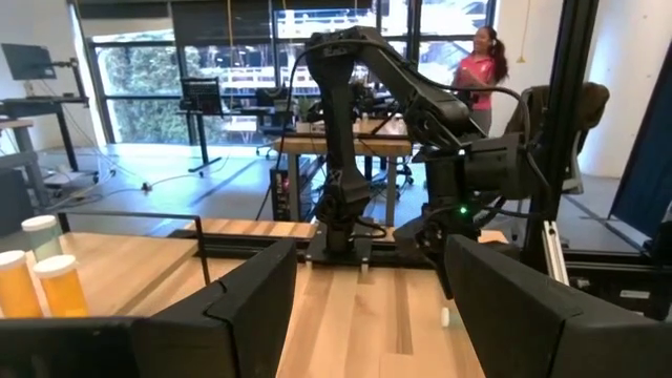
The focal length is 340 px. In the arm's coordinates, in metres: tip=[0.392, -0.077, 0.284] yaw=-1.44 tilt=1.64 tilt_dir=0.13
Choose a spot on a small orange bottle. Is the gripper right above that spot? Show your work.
Small orange bottle: pixel (55, 269)
Spot straight below the gripper: below the picture
Offset right in the picture ≈ -0.237 m
Offset up in the picture ≈ 0.143 m
Picture right, in the arm's axes = (cos(yaw), sin(yaw)) = (cos(-1.44), sin(-1.44)) = (0.130, -0.991)
Picture up, in the arm's axes = (-sin(yaw), cos(yaw)) = (0.991, 0.130)
Move = offset right × picture right + offset up × picture up = -0.237 × (0.130, -0.991) + 0.143 × (0.991, 0.130) = (0.111, 0.253) m
New position = tip + move = (0.392, -0.077) + (0.111, 0.253) = (0.503, 0.176) m
Distance to move = √(0.111² + 0.253²) = 0.276 m
Lined up (within 0.02 m)? 0.276 ≥ 0.02, so no
